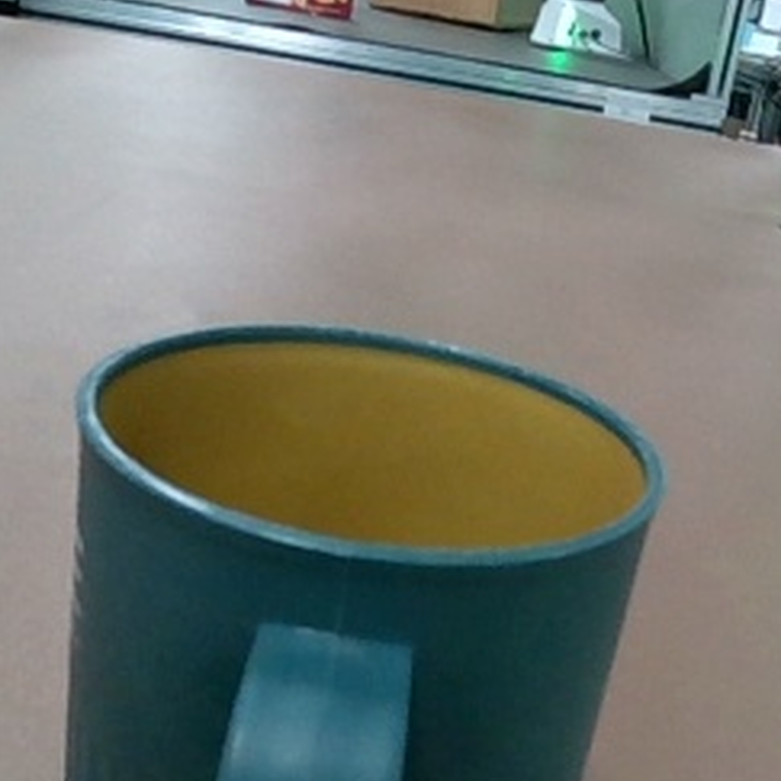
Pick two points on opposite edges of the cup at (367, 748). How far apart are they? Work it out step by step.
True size ~ 7.0 cm
Edge pixels: (67, 739), (584, 756)
Apparent size = sqrt((584 - 67)**2 + (756 - 739)**2) = 517 px
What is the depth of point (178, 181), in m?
0.754
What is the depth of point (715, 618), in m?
0.332
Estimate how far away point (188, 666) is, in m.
0.145
